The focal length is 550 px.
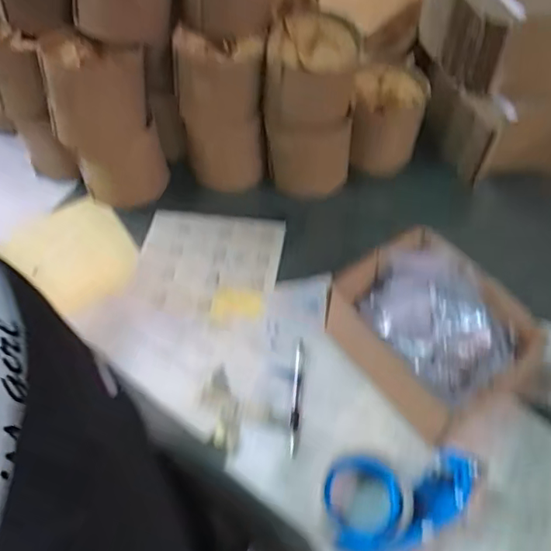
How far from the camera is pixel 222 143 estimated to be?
756 mm

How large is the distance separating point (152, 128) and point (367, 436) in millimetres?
503

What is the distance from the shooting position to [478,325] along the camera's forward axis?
1.895ft

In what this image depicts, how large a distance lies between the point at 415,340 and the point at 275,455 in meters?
0.19

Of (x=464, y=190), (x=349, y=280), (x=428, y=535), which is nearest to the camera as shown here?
(x=428, y=535)

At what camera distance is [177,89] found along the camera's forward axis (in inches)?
28.03

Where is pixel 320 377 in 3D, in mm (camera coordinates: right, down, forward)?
(51, 116, 624)

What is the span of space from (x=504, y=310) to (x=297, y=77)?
371 millimetres

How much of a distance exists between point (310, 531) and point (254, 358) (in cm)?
20.4

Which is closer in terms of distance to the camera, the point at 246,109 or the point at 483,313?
the point at 483,313

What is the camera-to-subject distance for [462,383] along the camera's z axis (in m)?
0.56

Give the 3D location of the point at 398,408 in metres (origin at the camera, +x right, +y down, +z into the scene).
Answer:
(0.129, 0.140, 0.576)

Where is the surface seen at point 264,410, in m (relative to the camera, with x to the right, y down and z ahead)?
(-0.012, 0.148, 0.604)

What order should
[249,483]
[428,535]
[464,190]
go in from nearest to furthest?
1. [428,535]
2. [249,483]
3. [464,190]

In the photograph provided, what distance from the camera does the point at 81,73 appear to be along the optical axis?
2.267ft

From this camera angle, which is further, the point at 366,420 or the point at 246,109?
the point at 246,109

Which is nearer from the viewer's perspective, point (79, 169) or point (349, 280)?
point (349, 280)

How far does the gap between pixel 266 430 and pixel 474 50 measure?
604 mm

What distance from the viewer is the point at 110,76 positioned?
0.70m

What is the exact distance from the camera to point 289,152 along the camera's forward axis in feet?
2.51

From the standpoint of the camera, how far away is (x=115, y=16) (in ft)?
2.23

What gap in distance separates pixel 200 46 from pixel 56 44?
0.584 feet

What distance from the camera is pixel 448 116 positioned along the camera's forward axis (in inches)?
30.22
